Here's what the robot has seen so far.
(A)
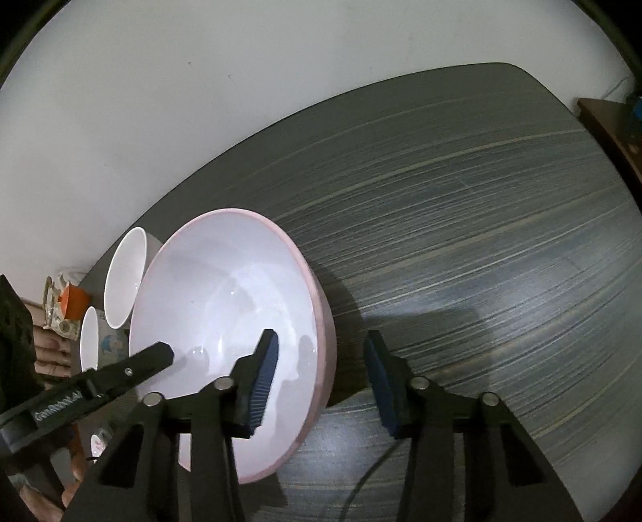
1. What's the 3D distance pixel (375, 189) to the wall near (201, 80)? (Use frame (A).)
23.4 centimeters
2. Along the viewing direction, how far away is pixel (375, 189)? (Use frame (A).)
18.6 centimeters
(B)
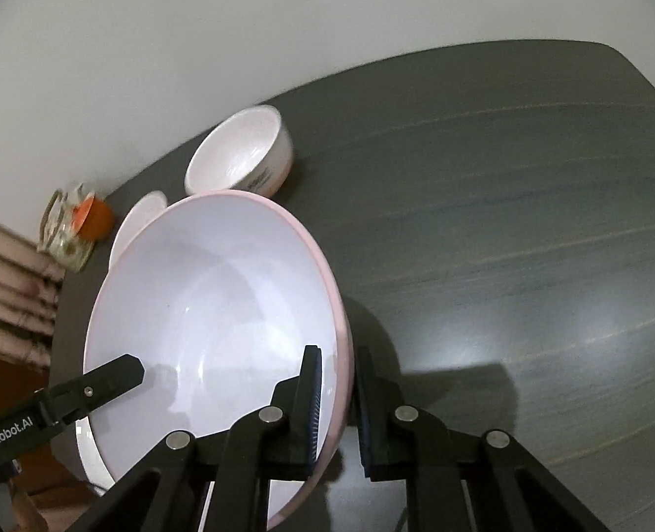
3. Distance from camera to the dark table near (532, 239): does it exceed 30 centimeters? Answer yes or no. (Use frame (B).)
no
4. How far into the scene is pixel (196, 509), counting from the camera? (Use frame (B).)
5.0 centimeters
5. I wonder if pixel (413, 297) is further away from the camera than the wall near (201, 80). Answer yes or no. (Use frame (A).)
no
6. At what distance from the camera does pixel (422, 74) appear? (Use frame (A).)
20.6 centimeters
